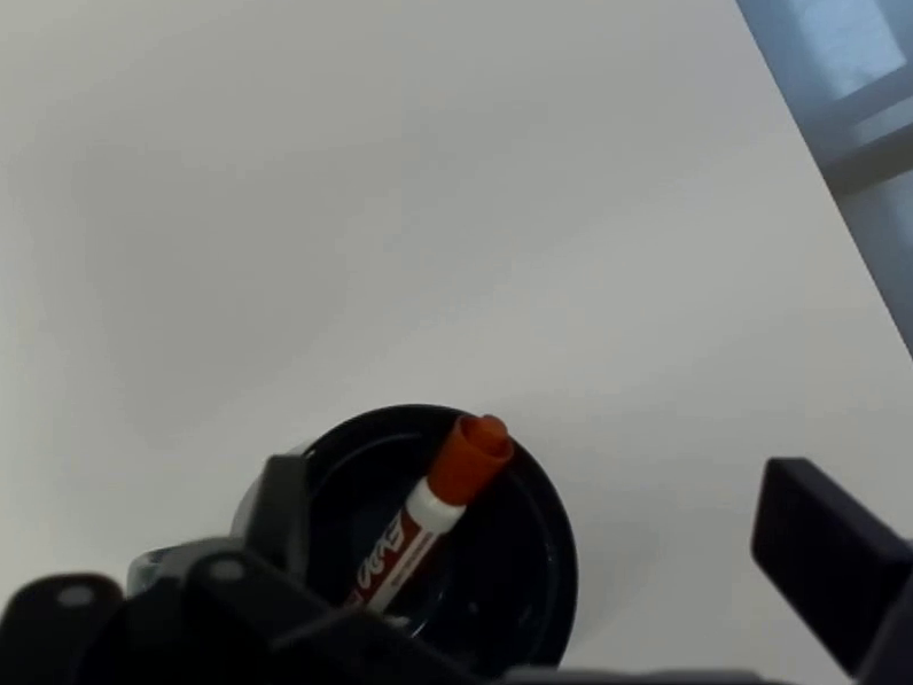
What's the overall length of the orange-brown cap in meters? A rough figure will do. Just the number.

0.03

Tell me how far into the scene the orange-brown cap sits, measured from the camera. Measure in meters. A rough figure will do. Just the number.

0.24

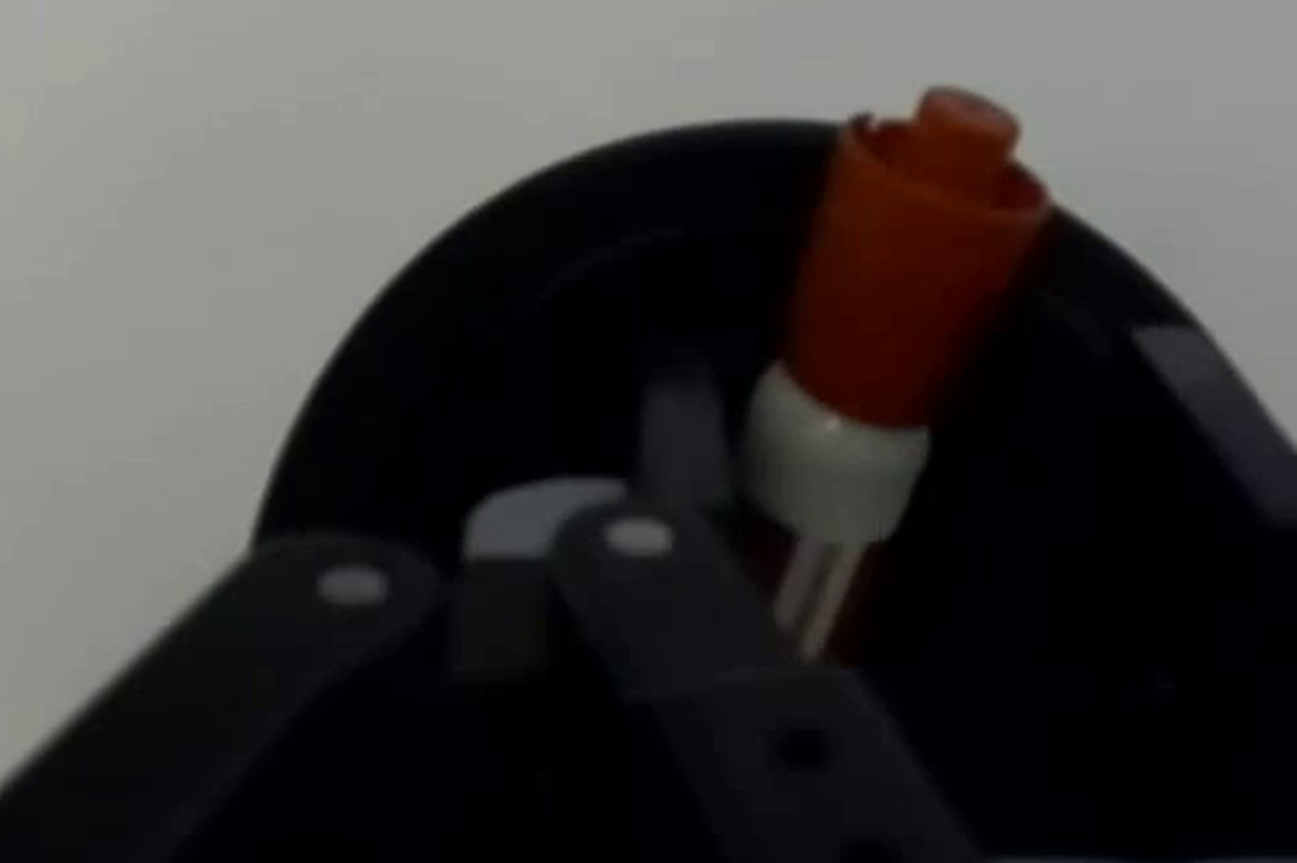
Tell me how far into the scene the orange-brown cap sits, measured from the camera. Measure in meters. A rough figure will do. Just the number.

0.16

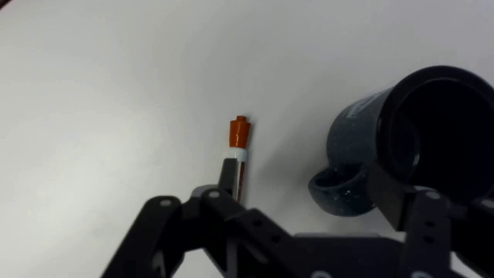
Tell me how far into the scene the orange-brown cap sits, measured from the camera. Measure in meters. A rough figure will do. Just the number.

0.25

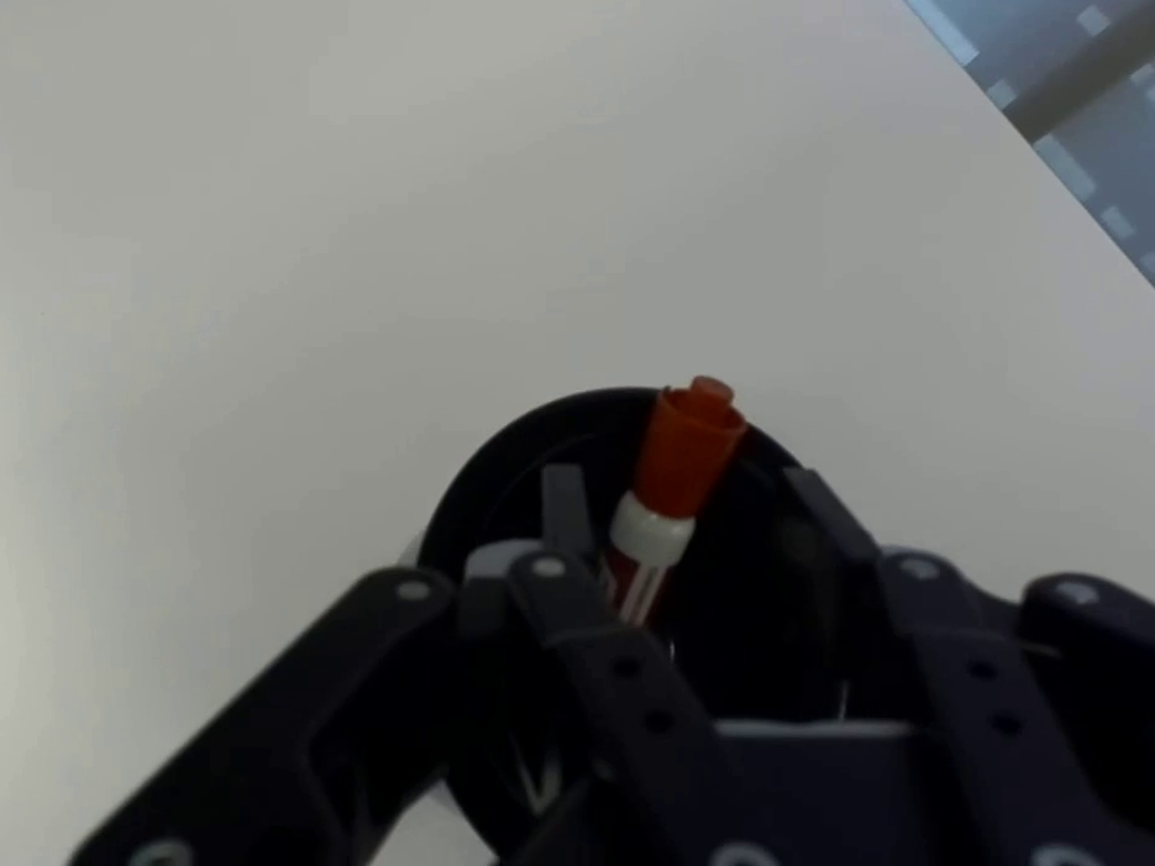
Tell me how far into the scene the orange-brown cap sits, measured from the camera. Measure in meters. A rough figure will do. Just the number.

0.17

